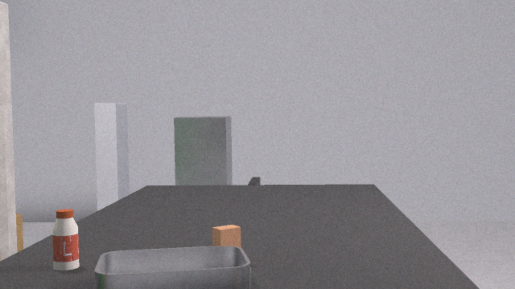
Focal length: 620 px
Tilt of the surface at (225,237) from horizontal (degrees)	90
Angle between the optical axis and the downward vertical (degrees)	87
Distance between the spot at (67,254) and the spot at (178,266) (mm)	210
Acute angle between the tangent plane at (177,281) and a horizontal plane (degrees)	90
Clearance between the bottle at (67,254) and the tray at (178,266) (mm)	105
